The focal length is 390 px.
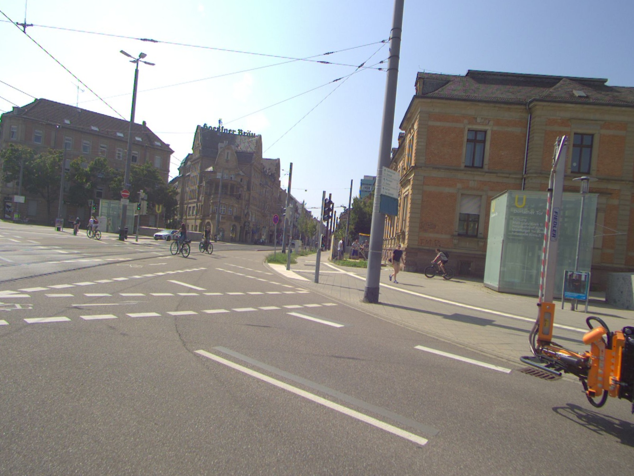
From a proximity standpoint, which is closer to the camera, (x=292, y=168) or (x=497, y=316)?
(x=497, y=316)

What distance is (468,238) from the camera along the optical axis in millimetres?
25105

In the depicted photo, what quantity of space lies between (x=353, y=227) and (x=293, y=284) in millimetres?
57730

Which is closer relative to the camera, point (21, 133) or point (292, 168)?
point (292, 168)

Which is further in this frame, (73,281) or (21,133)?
(21,133)

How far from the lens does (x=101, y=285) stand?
886 centimetres

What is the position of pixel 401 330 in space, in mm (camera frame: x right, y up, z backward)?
(1750, -1819, -7962)

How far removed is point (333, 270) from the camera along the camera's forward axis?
69.3 ft

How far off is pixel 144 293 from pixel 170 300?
874 millimetres

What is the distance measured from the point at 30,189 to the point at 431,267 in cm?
5879

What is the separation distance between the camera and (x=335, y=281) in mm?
16184

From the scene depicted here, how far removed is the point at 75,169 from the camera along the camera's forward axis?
6029cm

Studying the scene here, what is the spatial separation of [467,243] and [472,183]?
3.69 m

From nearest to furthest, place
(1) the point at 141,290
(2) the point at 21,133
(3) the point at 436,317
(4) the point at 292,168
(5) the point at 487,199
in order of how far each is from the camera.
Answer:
(1) the point at 141,290
(3) the point at 436,317
(5) the point at 487,199
(4) the point at 292,168
(2) the point at 21,133

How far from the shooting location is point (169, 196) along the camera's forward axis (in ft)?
214

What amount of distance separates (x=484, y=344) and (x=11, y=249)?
16731 mm

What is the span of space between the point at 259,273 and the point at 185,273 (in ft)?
12.9

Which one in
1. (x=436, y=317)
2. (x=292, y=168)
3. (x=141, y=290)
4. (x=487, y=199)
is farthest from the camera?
(x=292, y=168)

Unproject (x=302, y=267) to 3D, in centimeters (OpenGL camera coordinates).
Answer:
(-79, -162, -2181)

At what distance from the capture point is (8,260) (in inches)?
448

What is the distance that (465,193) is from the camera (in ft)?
82.9

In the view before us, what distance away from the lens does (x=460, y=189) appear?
25175mm

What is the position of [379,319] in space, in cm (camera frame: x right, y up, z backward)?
(142, -180, -890)
